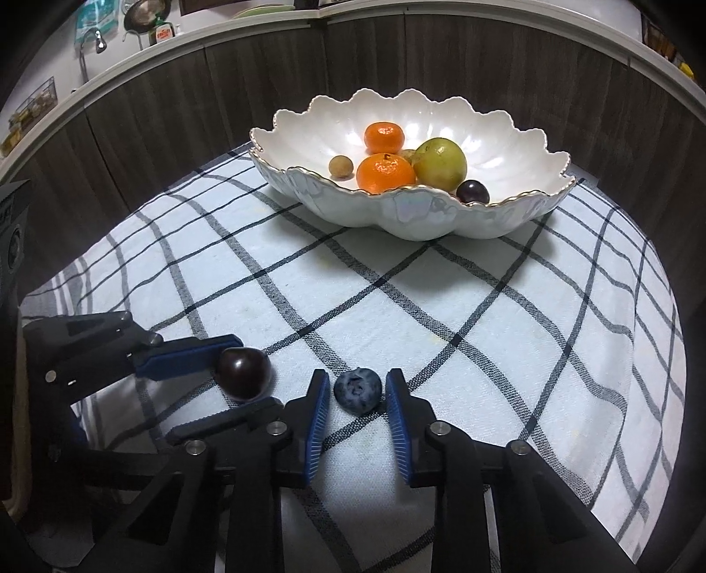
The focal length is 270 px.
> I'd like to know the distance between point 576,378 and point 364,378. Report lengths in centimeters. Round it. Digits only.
12
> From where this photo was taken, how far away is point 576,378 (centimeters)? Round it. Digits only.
11
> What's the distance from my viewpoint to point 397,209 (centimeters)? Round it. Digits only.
13
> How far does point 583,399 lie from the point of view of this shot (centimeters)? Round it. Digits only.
10
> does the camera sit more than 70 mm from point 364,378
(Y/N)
Y.
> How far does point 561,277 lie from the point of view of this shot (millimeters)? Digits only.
159
